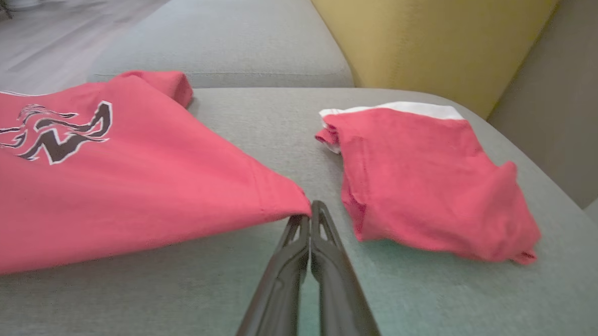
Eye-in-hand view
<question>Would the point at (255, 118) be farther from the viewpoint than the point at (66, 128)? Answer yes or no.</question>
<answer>yes</answer>
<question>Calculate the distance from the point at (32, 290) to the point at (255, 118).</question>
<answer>about 8.9in</answer>
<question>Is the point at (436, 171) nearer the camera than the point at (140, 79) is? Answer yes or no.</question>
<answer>yes</answer>
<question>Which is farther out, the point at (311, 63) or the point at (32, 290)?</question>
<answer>the point at (311, 63)</answer>
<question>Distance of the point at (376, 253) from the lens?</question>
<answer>about 6.6in</answer>
